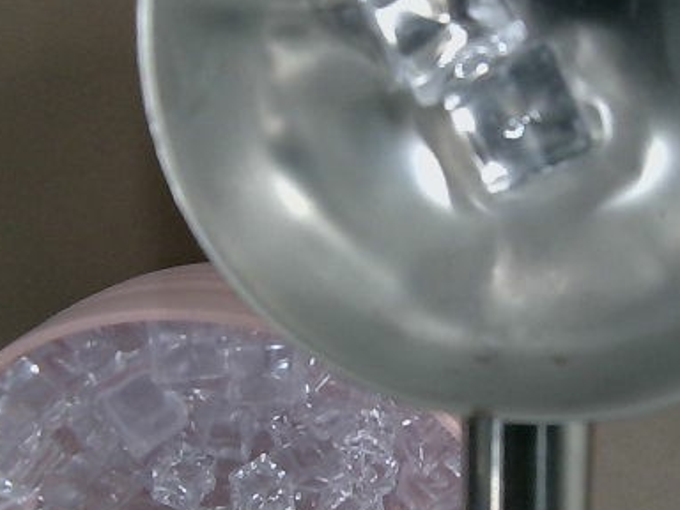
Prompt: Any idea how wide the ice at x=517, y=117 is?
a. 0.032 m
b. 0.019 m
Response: b

